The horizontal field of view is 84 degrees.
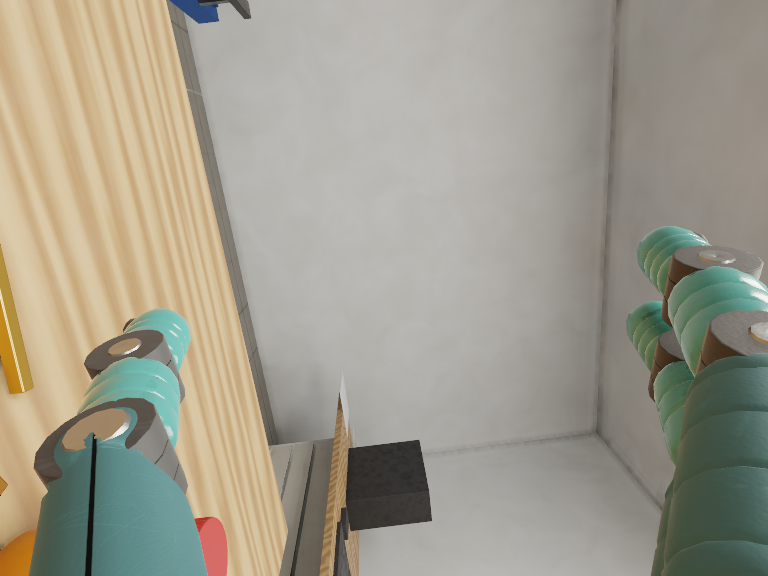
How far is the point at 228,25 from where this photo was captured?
292.6cm

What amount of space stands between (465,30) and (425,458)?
356.6cm

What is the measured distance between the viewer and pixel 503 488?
3536 mm

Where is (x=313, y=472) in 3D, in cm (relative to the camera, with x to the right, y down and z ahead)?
(-44.6, 116.6, 268.1)

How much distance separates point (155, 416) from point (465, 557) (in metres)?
3.509

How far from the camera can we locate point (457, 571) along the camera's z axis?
2.892 meters

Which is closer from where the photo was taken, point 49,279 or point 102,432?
point 102,432

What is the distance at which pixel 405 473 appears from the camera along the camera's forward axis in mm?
2562

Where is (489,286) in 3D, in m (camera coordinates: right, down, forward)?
(0.889, -0.013, 3.575)

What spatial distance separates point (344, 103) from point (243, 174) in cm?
92.6

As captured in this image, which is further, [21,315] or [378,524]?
[378,524]

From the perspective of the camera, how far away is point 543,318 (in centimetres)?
368.4

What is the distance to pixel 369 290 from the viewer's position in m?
3.540

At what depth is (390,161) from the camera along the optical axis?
10.630ft

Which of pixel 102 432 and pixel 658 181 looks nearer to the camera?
pixel 102 432

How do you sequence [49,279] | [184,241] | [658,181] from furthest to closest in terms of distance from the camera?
[658,181] → [184,241] → [49,279]

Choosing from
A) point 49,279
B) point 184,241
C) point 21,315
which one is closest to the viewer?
point 21,315

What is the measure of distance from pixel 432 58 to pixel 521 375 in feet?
8.921

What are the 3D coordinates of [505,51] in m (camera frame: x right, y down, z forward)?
(0.874, -1.700, 3.049)

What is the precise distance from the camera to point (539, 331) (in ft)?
12.201

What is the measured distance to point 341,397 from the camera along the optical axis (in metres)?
2.774

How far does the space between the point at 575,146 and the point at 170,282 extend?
3.343 m

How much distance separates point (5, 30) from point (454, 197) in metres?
3.108
